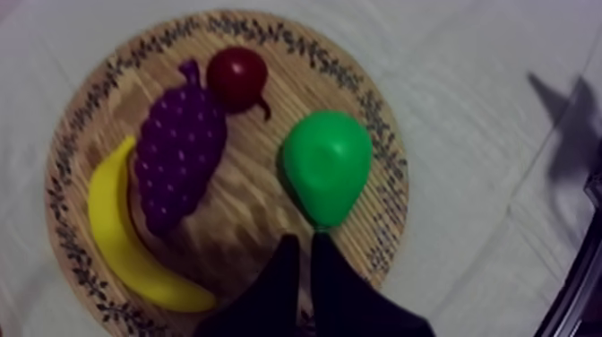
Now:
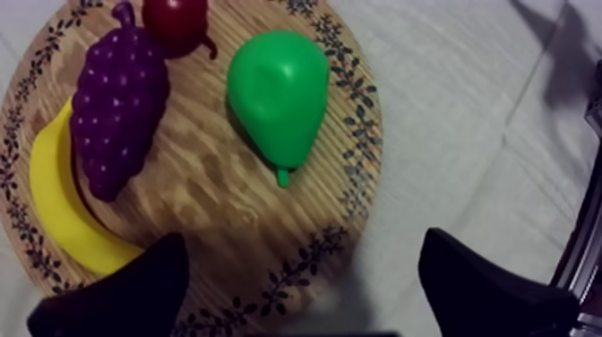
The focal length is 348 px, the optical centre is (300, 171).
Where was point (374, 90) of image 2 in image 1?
[404, 163]
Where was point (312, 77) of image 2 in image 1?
[359, 157]
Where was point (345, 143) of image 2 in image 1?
[376, 208]
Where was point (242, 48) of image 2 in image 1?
[300, 123]
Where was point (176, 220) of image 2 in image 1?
[223, 258]
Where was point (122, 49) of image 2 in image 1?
[188, 107]
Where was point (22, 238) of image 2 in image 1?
[70, 257]
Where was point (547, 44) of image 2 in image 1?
[558, 121]
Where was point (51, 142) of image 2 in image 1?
[111, 178]
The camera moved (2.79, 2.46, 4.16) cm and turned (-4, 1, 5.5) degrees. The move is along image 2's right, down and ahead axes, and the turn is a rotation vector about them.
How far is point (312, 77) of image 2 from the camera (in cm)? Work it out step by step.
Same point in image 1: (359, 157)
Lens distortion: small
Corrected for the turn = (359, 157) rotated by (4, -1, -5.5) degrees = (350, 127)
Disparity in y = 127 − 77 = 50 px
Pixels from centre = 127 − 171 = -44 px
Depth = (focal length × move down − pixels from centre × move ahead) / disparity = (348 × 2.46 − (-44) × 4.16) / 50 = (856.08 − (-183.04)) / 50 = 1039.12 / 50 = 20.8 cm
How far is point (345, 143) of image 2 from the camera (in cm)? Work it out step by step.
Same point in image 1: (376, 208)
Lens distortion: small
Corrected for the turn = (376, 208) rotated by (4, -1, -5.5) degrees = (371, 176)
Disparity in y = 176 − 143 = 33 px
Pixels from centre = 176 − 171 = 5 px
Depth = (focal length × move down − pixels from centre × move ahead) / disparity = (348 × 2.46 − 5 × 4.16) / 33 = (856.08 − 20.8) / 33 = 835.28 / 33 = 25.3 cm
